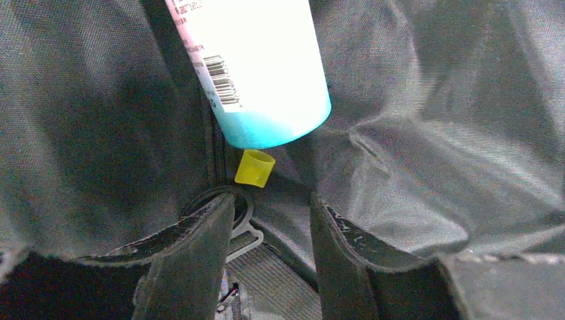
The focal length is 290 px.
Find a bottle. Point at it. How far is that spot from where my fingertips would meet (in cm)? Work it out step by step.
Where the fingertips would meet: at (269, 195), depth ≈ 14.9 cm
Bottle: at (250, 41), depth ≈ 8.6 cm
Ahead = object depth - fingertip depth = 8.6 - 14.9 = -6.3 cm
Right of the fingertips ≈ -0.3 cm
Down from the fingertips ≈ -5.4 cm
Straight-line distance = √(ahead² + right² + down²) = √((-6.3)² + (-0.3)² + (-5.4)²) = 8.3 cm
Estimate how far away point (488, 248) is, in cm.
18.0
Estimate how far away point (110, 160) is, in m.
0.12
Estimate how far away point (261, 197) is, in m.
0.15
